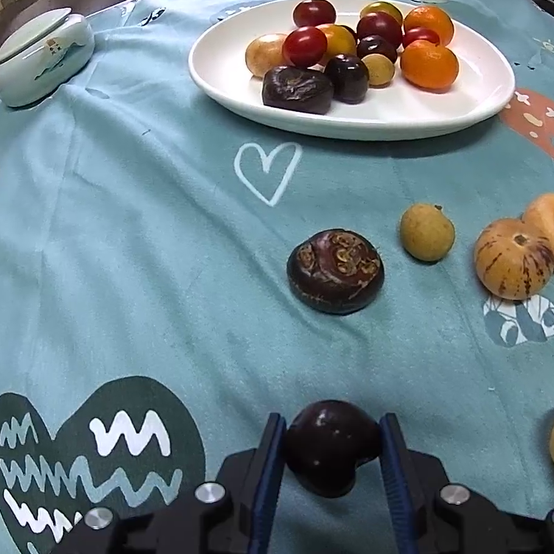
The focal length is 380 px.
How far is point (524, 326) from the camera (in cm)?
17.4
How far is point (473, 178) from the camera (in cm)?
20.7
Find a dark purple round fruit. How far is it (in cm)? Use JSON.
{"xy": [332, 437], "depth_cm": 10.8}
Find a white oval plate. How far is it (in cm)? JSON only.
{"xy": [399, 110], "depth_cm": 22.5}
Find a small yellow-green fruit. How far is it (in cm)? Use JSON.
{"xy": [427, 234], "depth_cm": 17.0}
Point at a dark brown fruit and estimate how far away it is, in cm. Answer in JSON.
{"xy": [335, 272], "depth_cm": 16.1}
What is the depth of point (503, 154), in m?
0.22
